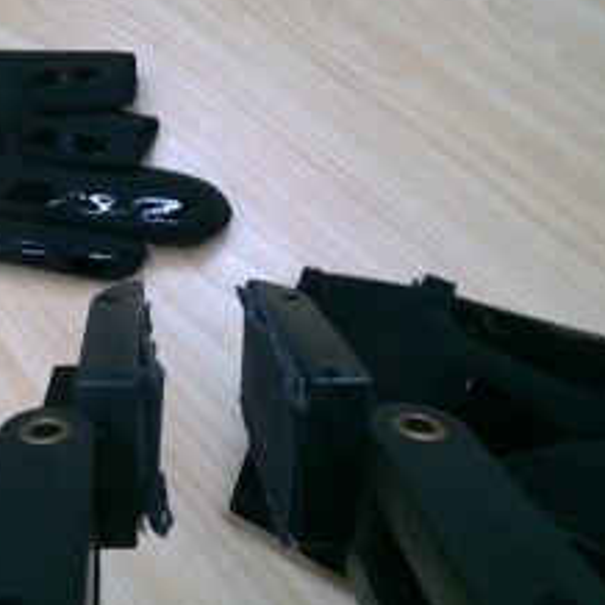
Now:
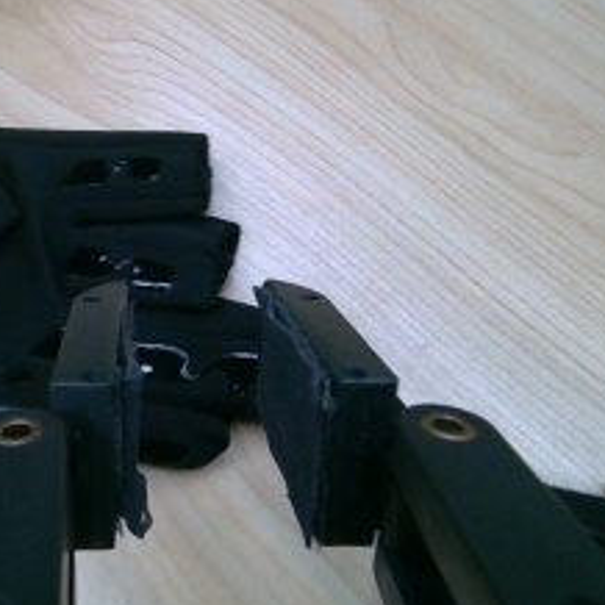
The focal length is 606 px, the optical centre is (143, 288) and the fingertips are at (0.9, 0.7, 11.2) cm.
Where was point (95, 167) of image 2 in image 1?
[49, 74]
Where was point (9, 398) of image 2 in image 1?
out of view
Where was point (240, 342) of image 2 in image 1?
[154, 191]
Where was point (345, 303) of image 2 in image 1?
[235, 175]
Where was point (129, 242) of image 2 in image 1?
[73, 126]
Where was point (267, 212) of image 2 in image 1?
[179, 113]
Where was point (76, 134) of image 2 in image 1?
[34, 53]
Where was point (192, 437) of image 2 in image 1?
[117, 252]
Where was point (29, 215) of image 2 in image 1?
out of view
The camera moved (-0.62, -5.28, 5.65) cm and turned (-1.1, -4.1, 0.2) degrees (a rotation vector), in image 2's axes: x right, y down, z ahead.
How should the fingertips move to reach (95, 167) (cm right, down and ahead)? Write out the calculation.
In image 1: (49, 74)
Lens distortion: small
Without the rotation = (49, 74) rotated by (1.1, 4.1, -0.2) degrees = (92, 63)
Disparity in y = 63 - 167 = -104 px
Pixels from centre = 63 - 288 = -225 px
Depth = (focal length × move down - pixels from centre × move ahead) / disparity = (606 × (-5.28) - (-225) × 5.65) / (-104) = (-3199.68 - (-1271.25)) / (-104) = -1928.43 / (-104) = 18.5 cm
Right of the camera = (x - centre x) × depth / focal length = (95 - 143) × 18.5 / 606 = -1.5 cm
Down from the camera = (y - centre y) × depth / focal length = (167 - 288) × 18.5 / 606 = -3.7 cm
From the fingertips = (right, down, depth) - fingertips = (-1.5, -3.7, 18.5) - (0.9, 0.7, 11.2) = (-2.4, -4.4, 7.3) cm
Between the fingers? no
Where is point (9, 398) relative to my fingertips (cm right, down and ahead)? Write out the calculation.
In image 1: out of view, so can't triangulate
Depth ≈ 15.9 cm
Right of the camera = (x - centre x) × depth / focal length = (9 - 143) × 15.9 / 606 = -3.5 cm
Down from the camera = (y - centre y) × depth / focal length = (398 - 288) × 15.9 / 606 = 2.9 cm
From the fingertips = (right, down, depth) - fingertips = (-3.5, 2.9, 15.9) - (0.9, 0.7, 11.2) = (-4.4, 2.2, 4.7) cm
Between the fingers? no
